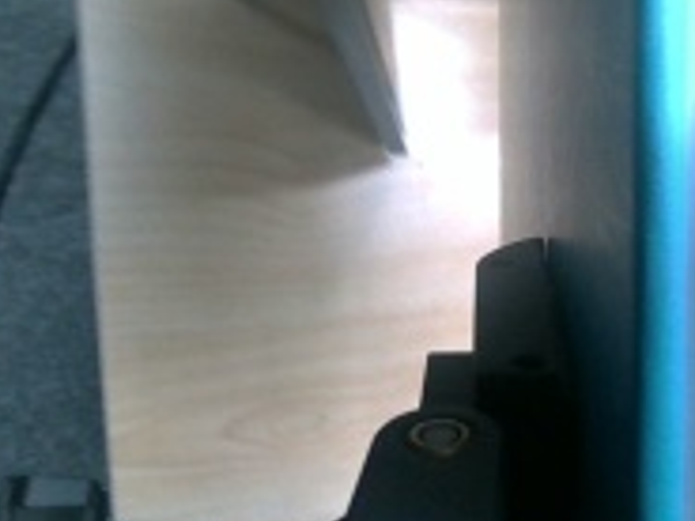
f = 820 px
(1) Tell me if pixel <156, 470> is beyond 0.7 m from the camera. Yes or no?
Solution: No.
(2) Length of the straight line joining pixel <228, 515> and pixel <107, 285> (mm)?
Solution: 113 mm.
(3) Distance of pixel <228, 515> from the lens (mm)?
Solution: 377 mm.
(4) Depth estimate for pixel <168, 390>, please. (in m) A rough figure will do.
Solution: 0.37 m.
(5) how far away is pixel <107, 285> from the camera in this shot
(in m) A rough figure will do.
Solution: 0.37 m.
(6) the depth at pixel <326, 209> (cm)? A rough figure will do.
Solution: 40 cm.
